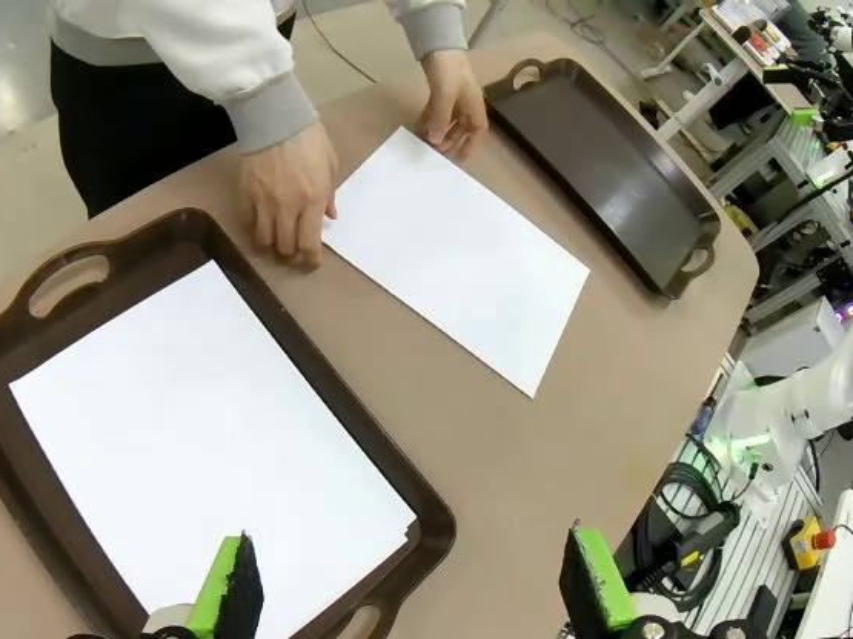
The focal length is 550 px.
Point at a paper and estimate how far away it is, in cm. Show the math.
Position in the image: (423, 229)
Endpoints: (352, 176), (562, 332)
Size in pixels = √((562 - 352)² + (332 - 176)²) = 262 px
Real size ≈ 29.7 cm
Distance from the camera = focal length · real size / size in pixels = 550 · 29.7 / 262 = 62.3 cm
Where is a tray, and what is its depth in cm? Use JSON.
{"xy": [584, 139], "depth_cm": 77.2}
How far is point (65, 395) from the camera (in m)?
0.401
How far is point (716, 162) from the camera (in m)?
2.712
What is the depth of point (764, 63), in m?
1.543
